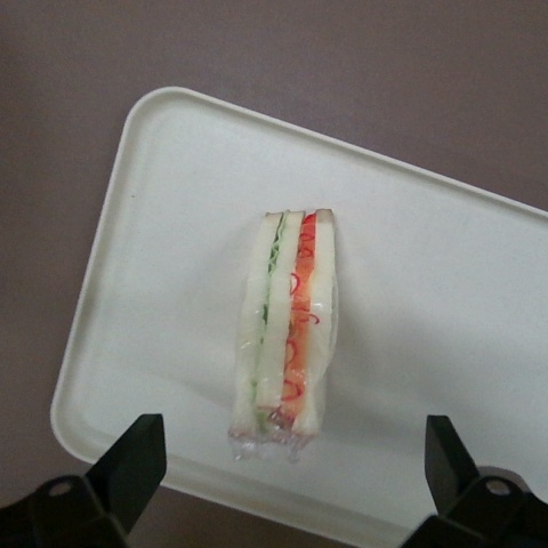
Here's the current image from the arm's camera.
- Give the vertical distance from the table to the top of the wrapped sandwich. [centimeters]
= 9.5
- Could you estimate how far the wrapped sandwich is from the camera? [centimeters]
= 23.5
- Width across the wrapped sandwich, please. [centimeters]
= 5.2
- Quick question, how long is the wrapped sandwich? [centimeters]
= 15.2
